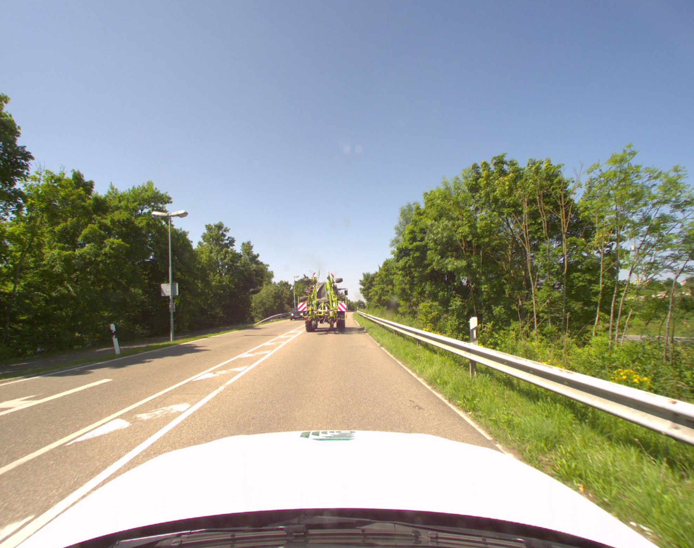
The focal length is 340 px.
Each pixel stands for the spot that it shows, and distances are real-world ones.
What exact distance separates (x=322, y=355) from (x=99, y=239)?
16.3m

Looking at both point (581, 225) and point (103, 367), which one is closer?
point (103, 367)

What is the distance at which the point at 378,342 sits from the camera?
43.3ft

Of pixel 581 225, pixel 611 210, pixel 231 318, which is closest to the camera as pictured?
pixel 611 210

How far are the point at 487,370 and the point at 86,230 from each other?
19.1 metres

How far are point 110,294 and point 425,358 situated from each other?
58.5 feet

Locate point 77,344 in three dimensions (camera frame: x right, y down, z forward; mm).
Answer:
(-13466, 3435, 15724)

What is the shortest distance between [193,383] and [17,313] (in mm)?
13527

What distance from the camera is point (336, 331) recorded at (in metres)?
18.9

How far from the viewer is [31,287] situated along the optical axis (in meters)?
15.3

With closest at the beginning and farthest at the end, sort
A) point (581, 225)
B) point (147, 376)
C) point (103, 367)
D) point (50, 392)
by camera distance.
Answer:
point (50, 392) < point (147, 376) < point (103, 367) < point (581, 225)

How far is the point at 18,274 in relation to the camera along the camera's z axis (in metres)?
15.6

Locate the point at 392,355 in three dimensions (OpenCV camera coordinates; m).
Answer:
(1.29, 2.36, 9.83)

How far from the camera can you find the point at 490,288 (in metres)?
17.3

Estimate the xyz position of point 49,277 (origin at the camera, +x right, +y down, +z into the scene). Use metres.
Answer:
(-16.53, 0.18, 17.71)

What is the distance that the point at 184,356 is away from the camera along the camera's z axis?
391 inches

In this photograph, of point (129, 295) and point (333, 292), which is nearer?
point (333, 292)

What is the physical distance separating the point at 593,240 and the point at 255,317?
39934mm

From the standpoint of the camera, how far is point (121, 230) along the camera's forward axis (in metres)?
17.5

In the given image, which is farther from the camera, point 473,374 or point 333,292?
point 333,292

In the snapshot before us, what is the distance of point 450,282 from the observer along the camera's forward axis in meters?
22.4

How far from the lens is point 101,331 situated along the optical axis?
17.5m

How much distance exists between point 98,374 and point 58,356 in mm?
8802
